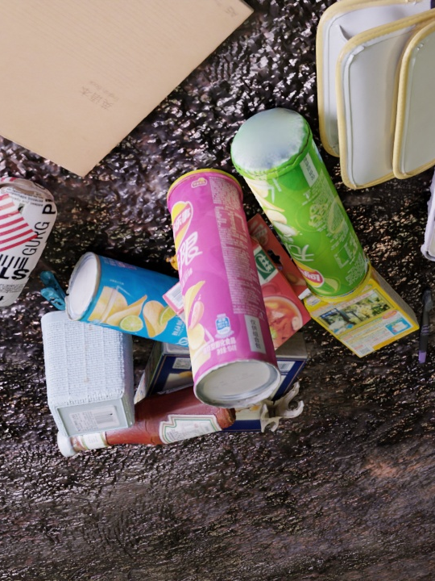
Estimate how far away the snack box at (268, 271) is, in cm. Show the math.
Edge pixels: (180, 317), (274, 236)
Actual span across the line of sight: about 12.4 cm
Apparent span = sqrt((274 - 180)^2 + (317 - 236)^2) = 124 px
Focal length: about 740 px
Depth = focal length * actual span / apparent span = 740 * 12.4 / 124 = 74.0 cm
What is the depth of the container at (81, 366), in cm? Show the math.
Edge pixels: (66, 314), (66, 434)
Actual span across the line of sight: about 12.8 cm
Apparent span = 434 - 314 = 120 px
Depth = focal length * actual span / apparent span = 740 * 12.8 / 120 = 78.9 cm
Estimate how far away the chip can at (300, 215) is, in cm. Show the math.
Edge pixels: (257, 113), (339, 297)
Actual span across the line of sight: about 18.8 cm
Apparent span = sqrt((339 - 257)^2 + (297 - 113)^2) = 201 px
Depth = focal length * actual span / apparent span = 740 * 18.8 / 201 = 69.2 cm
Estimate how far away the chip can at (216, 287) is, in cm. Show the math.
Edge pixels: (205, 168), (240, 407)
Actual span across the line of sight: about 20.8 cm
Apparent span = sqrt((240 - 205)^2 + (407 - 168)^2) = 242 px
Depth = focal length * actual span / apparent span = 740 * 20.8 / 242 = 63.6 cm
